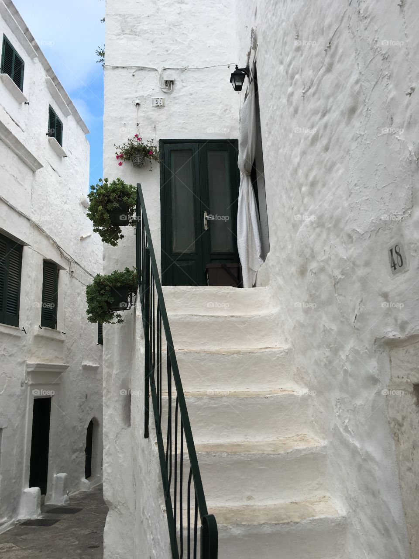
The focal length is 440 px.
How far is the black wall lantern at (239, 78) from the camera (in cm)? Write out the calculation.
Endpoints: (247, 66), (234, 91)
Actual span ≈ 32.0 cm
Span in the image = sqrt((247 - 234)^2 + (91 - 66)^2) = 28 px
Depth = focal length * actual span / span in the image = 440 * 32.0 / 28 = 502.9 cm
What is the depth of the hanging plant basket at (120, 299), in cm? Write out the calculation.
Endpoints: (121, 286), (121, 311)
Actual span ≈ 23.0 cm
Span in the image = 311 - 286 = 25 px
Depth = focal length * actual span / span in the image = 440 * 23.0 / 25 = 404.8 cm
